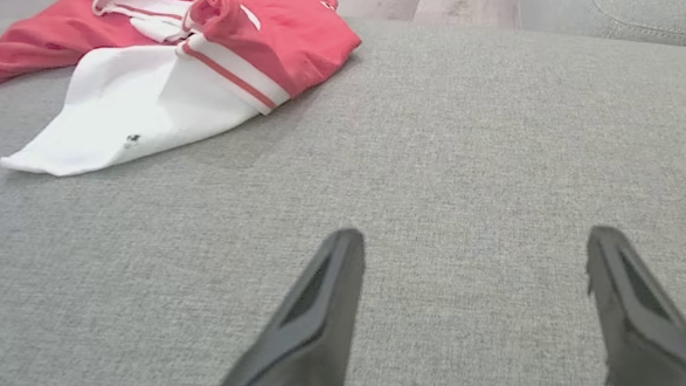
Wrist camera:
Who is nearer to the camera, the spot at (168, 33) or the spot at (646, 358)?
the spot at (646, 358)

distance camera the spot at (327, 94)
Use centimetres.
34 cm

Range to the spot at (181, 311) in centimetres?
22 cm

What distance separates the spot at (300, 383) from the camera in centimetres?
8 cm

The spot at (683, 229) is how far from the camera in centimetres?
23 cm

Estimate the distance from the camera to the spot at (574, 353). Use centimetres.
19 cm

